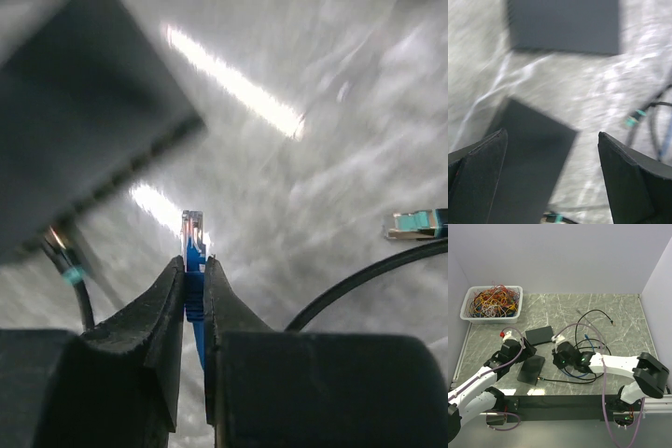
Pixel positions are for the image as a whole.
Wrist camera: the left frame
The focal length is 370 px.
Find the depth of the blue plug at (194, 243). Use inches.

5.5 in.

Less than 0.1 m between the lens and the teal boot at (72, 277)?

No.

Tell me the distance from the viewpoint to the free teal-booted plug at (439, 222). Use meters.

0.183 m.

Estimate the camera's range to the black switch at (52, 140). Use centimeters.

20.3 cm.

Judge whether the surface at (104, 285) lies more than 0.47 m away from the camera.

No.

